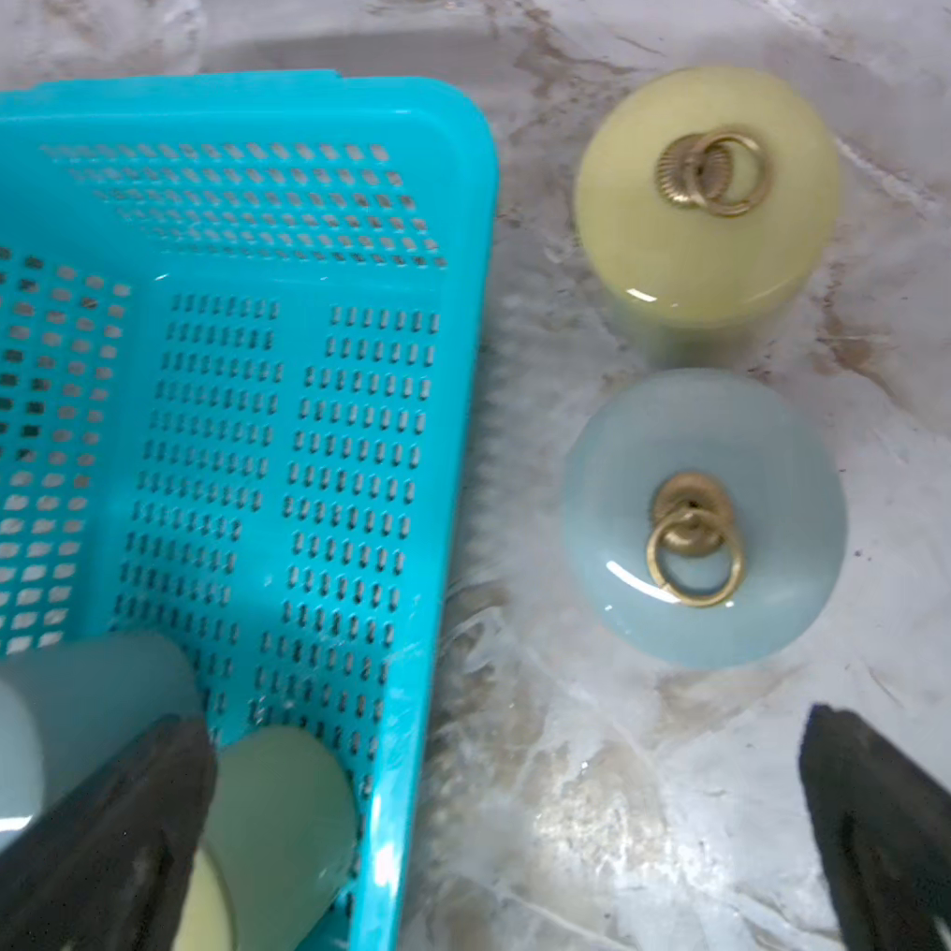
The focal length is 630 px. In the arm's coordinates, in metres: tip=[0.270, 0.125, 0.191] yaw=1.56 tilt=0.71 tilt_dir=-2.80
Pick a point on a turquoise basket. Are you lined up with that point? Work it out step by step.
Turquoise basket: at (158, 402)
Going straight down, the gripper lands at: (604, 639)
Gap right in the image: about -0.250 m
Gap up in the image: about 0.088 m
Image right, in the arm's axes = (cos(yaw), sin(yaw)) = (cos(1.56), sin(1.56)) = (0.011, 1.000)
Image up, in the arm's axes = (-sin(yaw), cos(yaw)) = (-1.000, 0.011)
Move = gap right * image right + gap up * image up = -0.250 * (0.011, 1.000) + 0.088 * (-1.000, 0.011) = (-0.091, -0.249) m
Goal = tip + move = (0.270, 0.125) + (-0.091, -0.249) = (0.179, -0.124) m
Length of the move = sqrt((-0.091)^2 + (-0.249)^2) = 0.265 m
Lined up (within 0.02 m)? 0.265 >= 0.02, so no
